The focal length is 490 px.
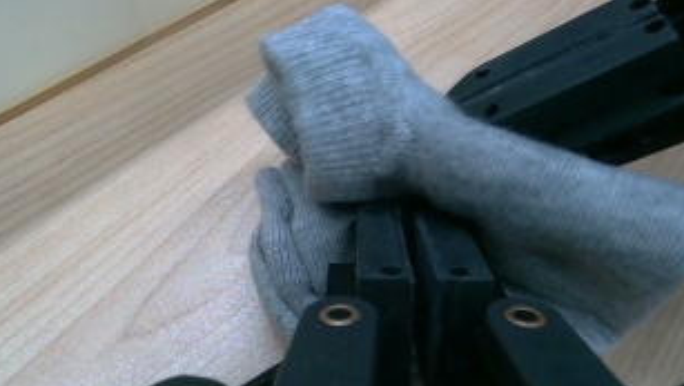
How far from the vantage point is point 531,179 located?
0.230 feet

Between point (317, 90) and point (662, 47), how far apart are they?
0.172ft

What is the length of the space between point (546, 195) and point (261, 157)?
0.300 ft

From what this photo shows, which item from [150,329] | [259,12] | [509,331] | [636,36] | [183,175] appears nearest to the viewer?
[509,331]

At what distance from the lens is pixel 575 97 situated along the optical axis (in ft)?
0.26

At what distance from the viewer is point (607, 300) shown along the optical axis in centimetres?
7.0

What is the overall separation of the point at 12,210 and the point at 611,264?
142mm

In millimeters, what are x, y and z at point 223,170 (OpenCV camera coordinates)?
(-34, -6, 140)

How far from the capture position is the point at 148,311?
11.4 centimetres

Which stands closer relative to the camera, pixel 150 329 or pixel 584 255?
pixel 584 255

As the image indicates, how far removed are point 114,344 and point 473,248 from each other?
0.278 ft

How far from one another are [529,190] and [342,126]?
31mm

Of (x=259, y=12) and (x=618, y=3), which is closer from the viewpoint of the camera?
(x=618, y=3)

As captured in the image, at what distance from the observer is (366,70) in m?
0.08

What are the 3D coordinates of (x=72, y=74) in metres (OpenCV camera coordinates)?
(-0.085, -0.037, 0.157)

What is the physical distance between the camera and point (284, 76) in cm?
8.1

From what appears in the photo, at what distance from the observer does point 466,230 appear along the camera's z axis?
0.249 feet

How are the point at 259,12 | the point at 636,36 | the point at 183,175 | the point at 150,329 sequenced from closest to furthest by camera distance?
the point at 636,36 < the point at 150,329 < the point at 183,175 < the point at 259,12

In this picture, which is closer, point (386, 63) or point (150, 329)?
point (386, 63)

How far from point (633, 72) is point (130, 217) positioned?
0.390ft

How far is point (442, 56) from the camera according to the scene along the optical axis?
17.2 centimetres

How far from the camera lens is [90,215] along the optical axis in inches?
5.14

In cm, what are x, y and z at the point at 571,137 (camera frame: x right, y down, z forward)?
(4.0, -1.0, 8.3)
